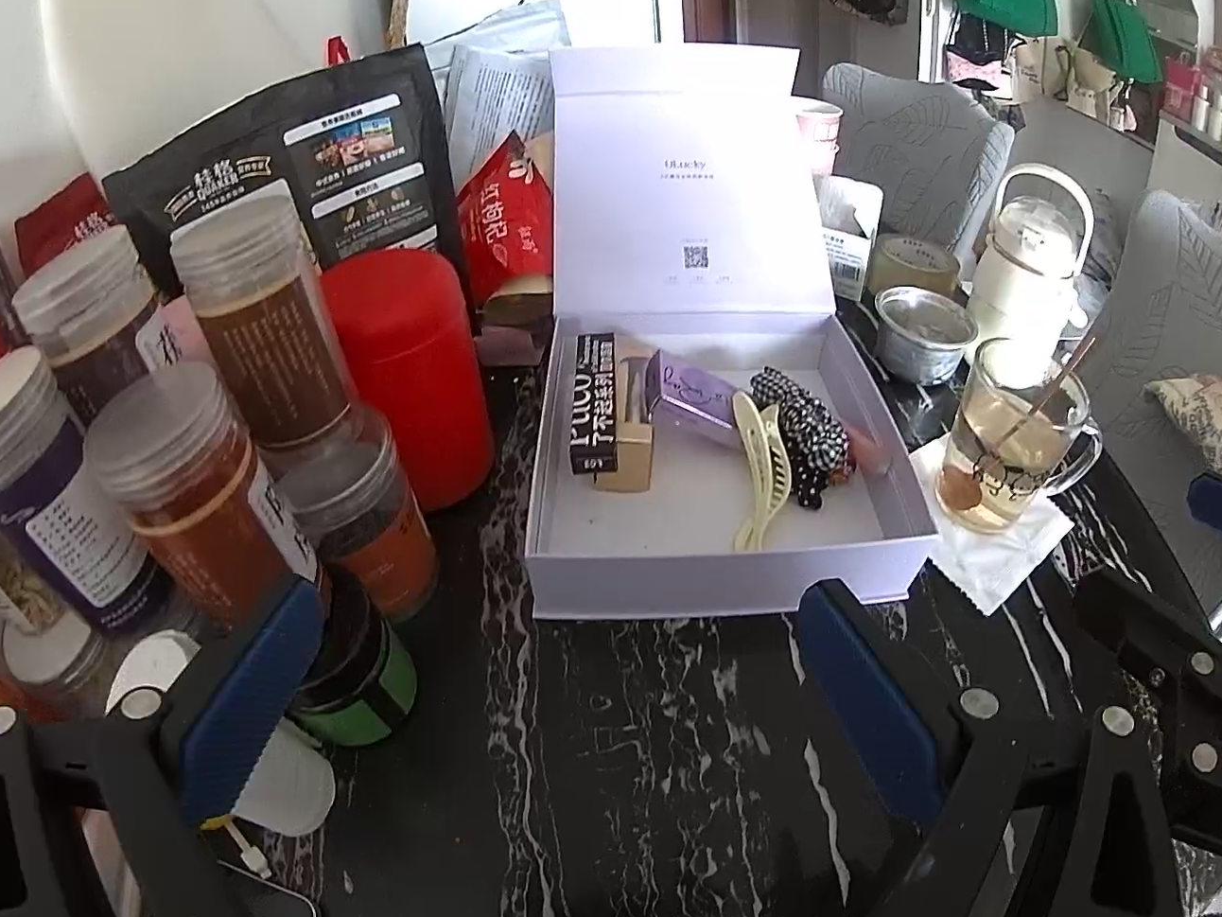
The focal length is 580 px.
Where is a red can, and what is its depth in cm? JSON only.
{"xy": [396, 306], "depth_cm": 29.8}
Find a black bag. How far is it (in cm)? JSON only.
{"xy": [355, 139], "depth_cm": 35.1}
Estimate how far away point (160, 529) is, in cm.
16.0
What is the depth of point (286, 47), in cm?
52.5
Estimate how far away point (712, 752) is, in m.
0.242
